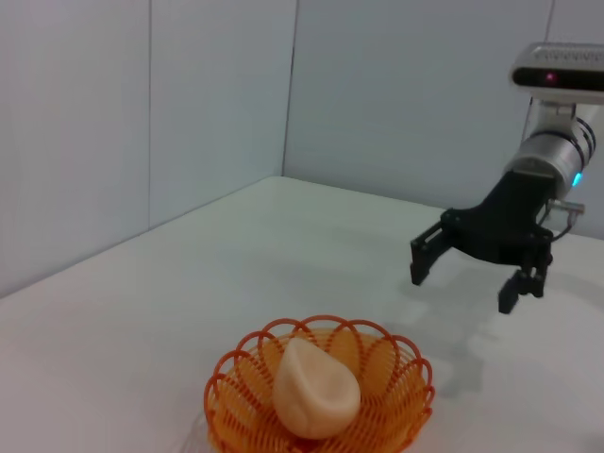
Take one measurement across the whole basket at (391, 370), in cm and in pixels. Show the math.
True size ≈ 14.8 cm
Edges: (207, 384), (430, 384)
Size in the image = 430 - 207 = 223 px
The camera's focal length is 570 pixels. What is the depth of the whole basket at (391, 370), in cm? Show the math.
Depth = focal length × true size / size in the image = 570 × 14.8 / 223 = 37.8 cm
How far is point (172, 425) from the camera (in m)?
0.387
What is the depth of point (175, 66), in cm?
66.5
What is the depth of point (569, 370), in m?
0.513
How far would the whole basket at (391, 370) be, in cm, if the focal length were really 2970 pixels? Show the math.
Depth = focal length × true size / size in the image = 2970 × 14.8 / 223 = 197.1 cm
